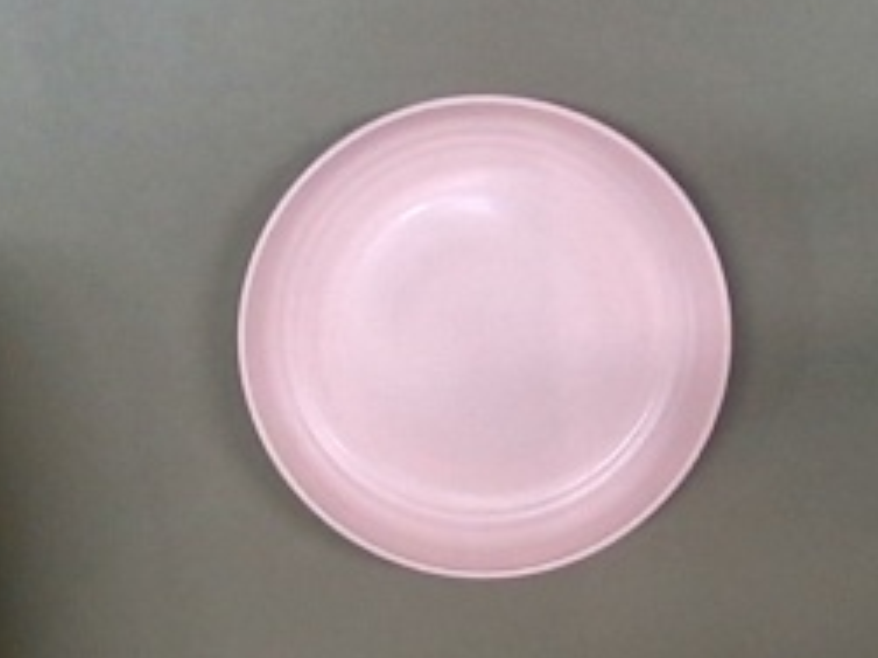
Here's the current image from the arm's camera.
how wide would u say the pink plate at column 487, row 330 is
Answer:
0.201 m.
